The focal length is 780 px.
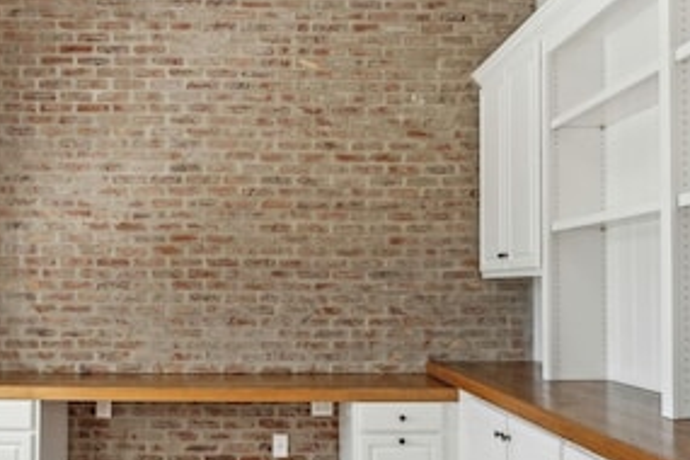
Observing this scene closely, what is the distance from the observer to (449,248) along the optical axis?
433 cm

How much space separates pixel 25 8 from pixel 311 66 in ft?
5.13

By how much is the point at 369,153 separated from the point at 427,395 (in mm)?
1386

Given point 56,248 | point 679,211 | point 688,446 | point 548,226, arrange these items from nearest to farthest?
1. point 688,446
2. point 679,211
3. point 548,226
4. point 56,248

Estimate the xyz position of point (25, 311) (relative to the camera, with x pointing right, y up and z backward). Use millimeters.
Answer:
(-1722, -437, -4041)

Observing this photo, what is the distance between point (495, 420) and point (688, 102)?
137 cm

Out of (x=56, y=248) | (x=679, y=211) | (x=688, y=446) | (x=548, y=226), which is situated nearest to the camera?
(x=688, y=446)

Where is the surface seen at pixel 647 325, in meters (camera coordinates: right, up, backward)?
(1.17, -0.38, -3.15)

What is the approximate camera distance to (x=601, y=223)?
125 inches

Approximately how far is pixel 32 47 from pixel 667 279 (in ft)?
11.0

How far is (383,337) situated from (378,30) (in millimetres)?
1662

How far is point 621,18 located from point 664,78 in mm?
774

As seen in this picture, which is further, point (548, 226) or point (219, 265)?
point (219, 265)

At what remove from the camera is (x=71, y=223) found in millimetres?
4098

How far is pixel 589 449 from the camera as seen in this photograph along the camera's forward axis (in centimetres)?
222

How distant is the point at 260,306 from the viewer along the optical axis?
4169mm

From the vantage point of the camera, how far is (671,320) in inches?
94.0

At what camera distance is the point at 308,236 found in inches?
167

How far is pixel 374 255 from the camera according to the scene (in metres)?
4.27

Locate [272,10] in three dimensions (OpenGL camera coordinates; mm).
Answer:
(-403, 1164, -4293)

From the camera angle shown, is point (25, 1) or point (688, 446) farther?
point (25, 1)

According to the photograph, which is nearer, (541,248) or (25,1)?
(541,248)

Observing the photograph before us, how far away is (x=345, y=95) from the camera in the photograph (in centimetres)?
432
